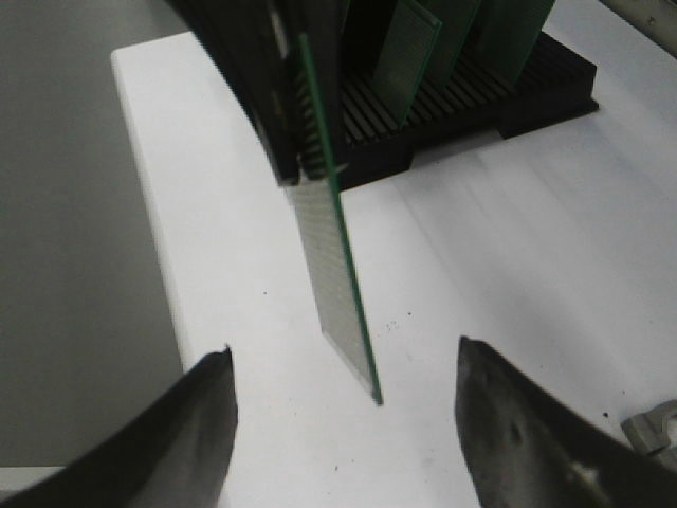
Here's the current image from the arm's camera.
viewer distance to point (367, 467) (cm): 28.1
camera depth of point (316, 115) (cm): 10.8
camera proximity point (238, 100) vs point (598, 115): point (238, 100)
